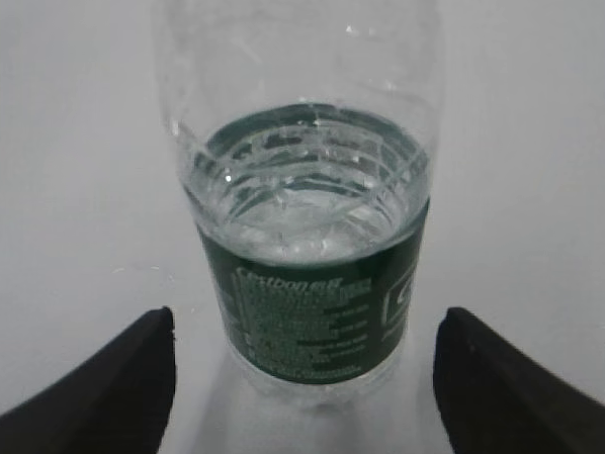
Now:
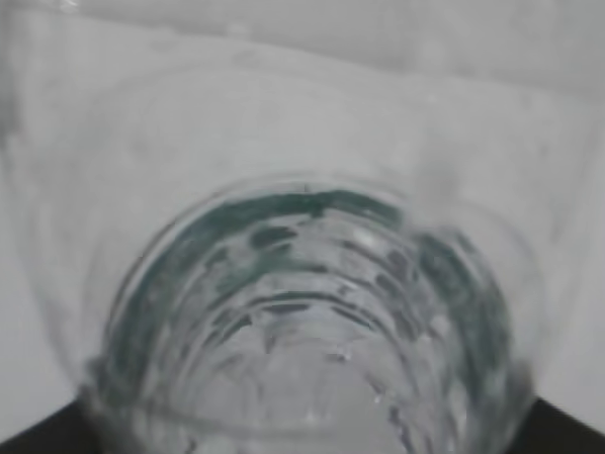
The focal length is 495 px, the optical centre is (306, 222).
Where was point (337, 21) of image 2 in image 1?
out of view
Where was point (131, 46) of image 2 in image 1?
out of view
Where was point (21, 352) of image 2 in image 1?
out of view
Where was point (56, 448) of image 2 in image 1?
on the gripper
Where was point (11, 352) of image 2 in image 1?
out of view
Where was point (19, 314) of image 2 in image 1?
out of view
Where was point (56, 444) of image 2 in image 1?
on the gripper
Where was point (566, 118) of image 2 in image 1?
out of view
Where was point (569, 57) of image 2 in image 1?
out of view
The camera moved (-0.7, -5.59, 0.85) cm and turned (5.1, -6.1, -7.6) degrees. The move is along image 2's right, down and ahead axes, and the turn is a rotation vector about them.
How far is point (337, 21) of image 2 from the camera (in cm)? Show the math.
Match in image 1: out of view, so can't triangulate
Depth by eye: about 44.8 cm
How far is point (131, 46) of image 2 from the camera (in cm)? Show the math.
Match in image 1: out of view, so can't triangulate
Depth by eye: about 48.9 cm
